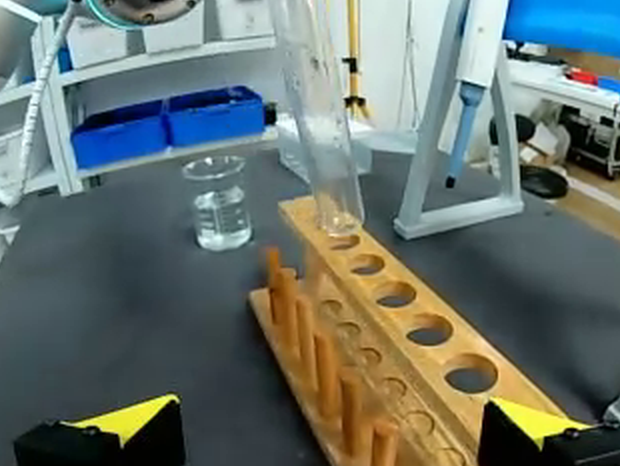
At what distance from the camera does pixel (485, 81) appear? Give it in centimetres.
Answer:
About 29.5cm.
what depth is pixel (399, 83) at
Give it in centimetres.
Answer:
About 252.8cm.
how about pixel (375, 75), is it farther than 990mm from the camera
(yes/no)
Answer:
Yes.
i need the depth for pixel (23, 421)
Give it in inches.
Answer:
About 9.0in.
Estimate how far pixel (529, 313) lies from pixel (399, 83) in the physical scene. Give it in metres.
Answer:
About 2.482m.
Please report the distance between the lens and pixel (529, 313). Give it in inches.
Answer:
About 11.8in.
